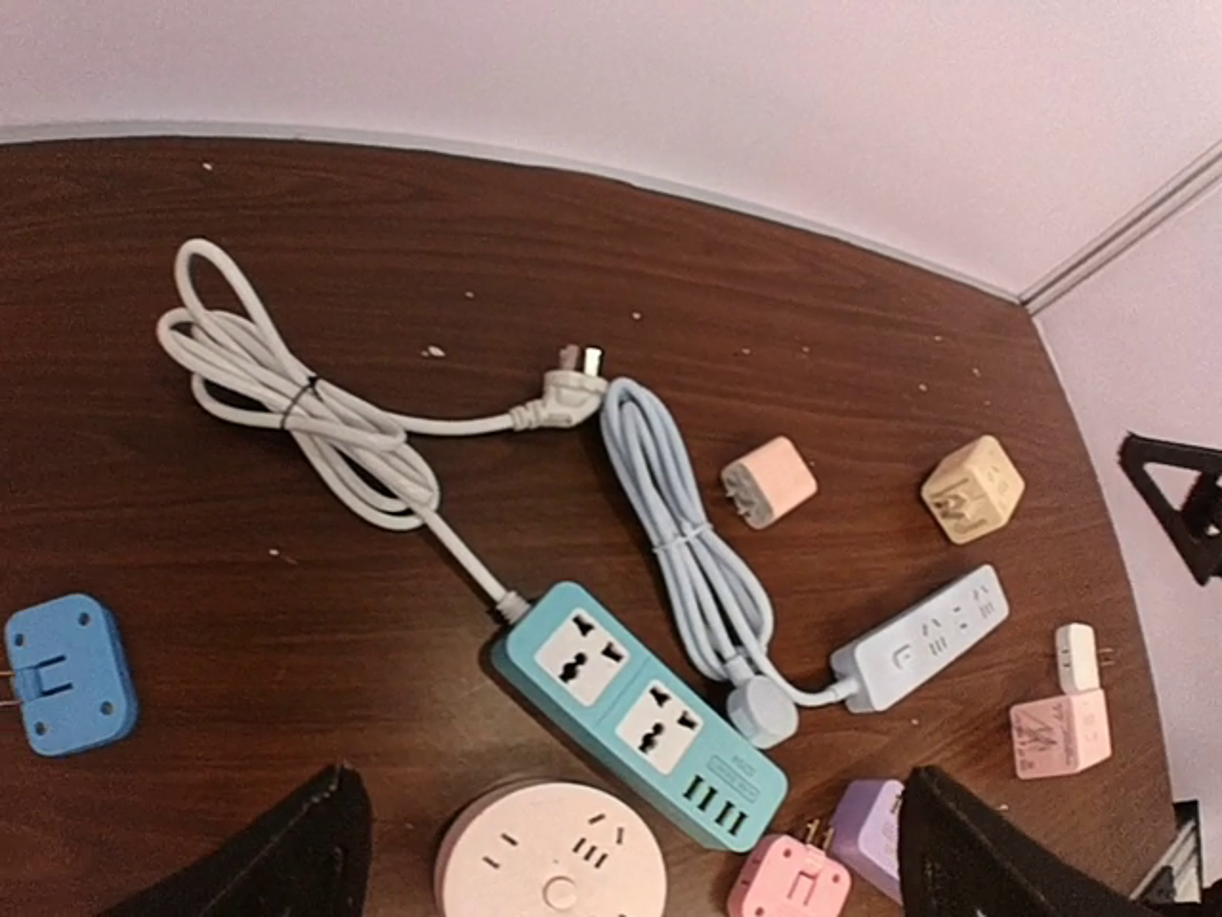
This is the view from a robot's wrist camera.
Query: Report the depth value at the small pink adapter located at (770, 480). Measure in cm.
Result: 37.1
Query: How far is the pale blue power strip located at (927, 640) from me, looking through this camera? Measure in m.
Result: 0.376
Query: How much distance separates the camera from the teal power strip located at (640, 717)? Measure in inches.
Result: 11.0
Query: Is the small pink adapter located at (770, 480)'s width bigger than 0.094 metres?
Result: Nope.
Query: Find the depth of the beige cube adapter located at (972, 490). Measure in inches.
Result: 16.9
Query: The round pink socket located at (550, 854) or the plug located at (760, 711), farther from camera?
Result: plug
